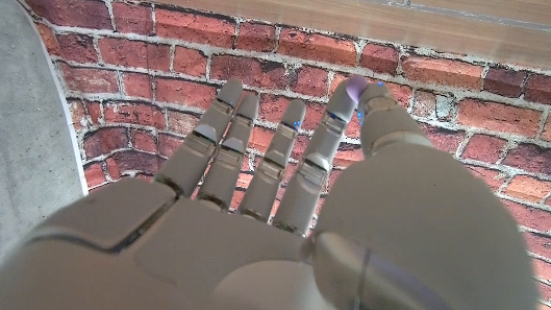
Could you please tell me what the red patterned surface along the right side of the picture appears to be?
It appears to be a red brick wall or a brick-patterned surface.
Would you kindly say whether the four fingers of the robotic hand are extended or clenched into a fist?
Mostly extended.
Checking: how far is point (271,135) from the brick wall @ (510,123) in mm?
542 mm
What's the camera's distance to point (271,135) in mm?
561 mm
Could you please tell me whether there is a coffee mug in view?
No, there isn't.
